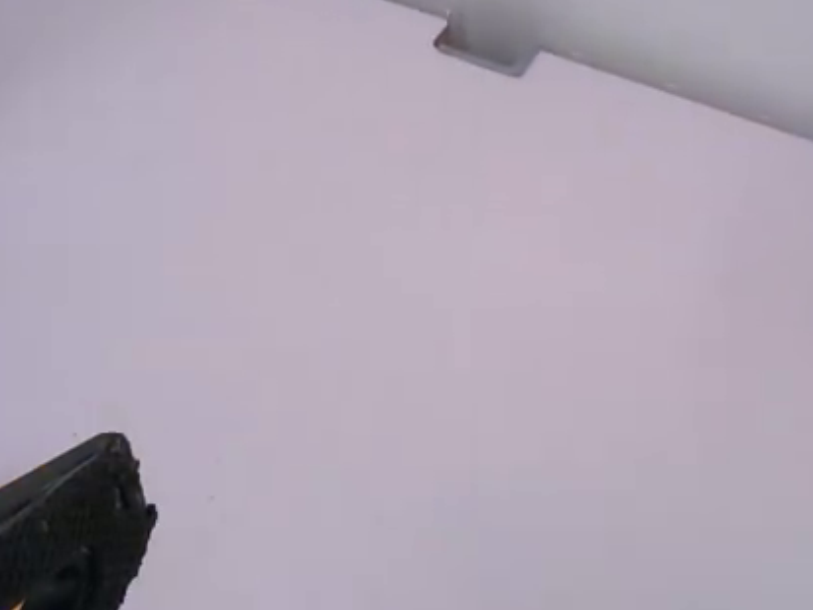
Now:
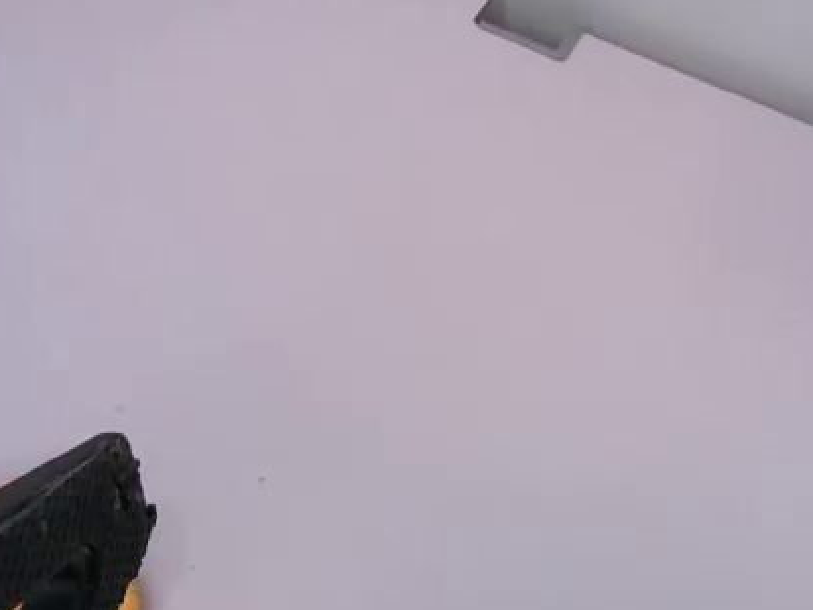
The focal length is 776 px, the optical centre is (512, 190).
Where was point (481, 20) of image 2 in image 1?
[439, 44]
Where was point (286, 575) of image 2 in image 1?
[234, 580]
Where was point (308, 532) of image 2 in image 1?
[257, 537]
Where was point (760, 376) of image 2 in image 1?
[715, 366]
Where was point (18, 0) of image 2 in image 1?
out of view
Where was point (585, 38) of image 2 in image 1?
[543, 54]
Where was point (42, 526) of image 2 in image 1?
on the gripper
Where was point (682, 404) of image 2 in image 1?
[635, 396]
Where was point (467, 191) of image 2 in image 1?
[421, 202]
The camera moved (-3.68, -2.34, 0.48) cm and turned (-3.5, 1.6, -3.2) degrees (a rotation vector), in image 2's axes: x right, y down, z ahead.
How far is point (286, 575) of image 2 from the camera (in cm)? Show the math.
Same point in image 1: (234, 580)
Lens distortion: small
Without the rotation = (234, 580) rotated by (3.5, -1.6, 3.2) degrees = (198, 510)
Parallax in x = 198 - 286 = -88 px
Pixels from centre = 198 - 512 = -314 px
Depth = (focal length * move right - pixels from centre * move ahead) / parallax = (776 * (-3.68) - (-314) * 0.48) / (-88) = (-2855.68 - (-150.72)) / (-88) = -2704.96 / (-88) = 30.7 cm
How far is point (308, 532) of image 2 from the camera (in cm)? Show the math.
Same point in image 1: (257, 537)
Lens distortion: small
Without the rotation = (257, 537) rotated by (3.5, -1.6, 3.2) degrees = (222, 470)
Parallax in x = 222 - 308 = -86 px
Pixels from centre = 222 - 512 = -290 px
Depth = (focal length * move right - pixels from centre * move ahead) / parallax = (776 * (-3.68) - (-290) * 0.48) / (-86) = (-2855.68 - (-139.2)) / (-86) = -2716.48 / (-86) = 31.6 cm
